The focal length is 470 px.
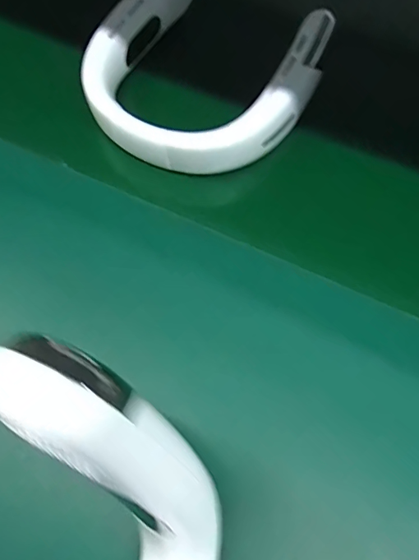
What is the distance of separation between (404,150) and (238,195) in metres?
0.485

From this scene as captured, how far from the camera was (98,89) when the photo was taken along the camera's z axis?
1.278 feet

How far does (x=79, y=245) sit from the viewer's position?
0.435 m

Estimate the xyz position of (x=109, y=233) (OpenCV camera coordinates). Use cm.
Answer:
(-9.3, -4.4, 43.6)

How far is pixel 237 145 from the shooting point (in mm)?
379

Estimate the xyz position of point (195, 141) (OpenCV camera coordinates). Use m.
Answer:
(-0.011, -0.111, 0.373)

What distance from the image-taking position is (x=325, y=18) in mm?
410

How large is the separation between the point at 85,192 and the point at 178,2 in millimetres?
223

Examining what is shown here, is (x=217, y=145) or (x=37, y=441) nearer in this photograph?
(x=37, y=441)

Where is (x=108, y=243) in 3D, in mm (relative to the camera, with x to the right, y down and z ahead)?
(-96, -34, 441)

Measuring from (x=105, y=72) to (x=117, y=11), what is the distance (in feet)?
0.216

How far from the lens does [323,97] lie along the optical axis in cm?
73.5

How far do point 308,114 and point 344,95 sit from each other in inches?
2.41

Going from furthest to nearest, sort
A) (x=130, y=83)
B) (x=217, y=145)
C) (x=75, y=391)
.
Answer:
(x=130, y=83) → (x=217, y=145) → (x=75, y=391)

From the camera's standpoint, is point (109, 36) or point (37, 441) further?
point (109, 36)

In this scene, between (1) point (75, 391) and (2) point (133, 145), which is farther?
(2) point (133, 145)

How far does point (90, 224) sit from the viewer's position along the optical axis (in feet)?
1.402

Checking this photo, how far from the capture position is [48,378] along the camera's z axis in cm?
14.0

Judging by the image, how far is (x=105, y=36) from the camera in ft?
1.352

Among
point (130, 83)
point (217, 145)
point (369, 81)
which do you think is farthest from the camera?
point (369, 81)

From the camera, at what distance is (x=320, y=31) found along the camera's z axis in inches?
15.89

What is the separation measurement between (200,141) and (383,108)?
1.684 ft

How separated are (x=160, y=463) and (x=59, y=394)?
6.4 cm
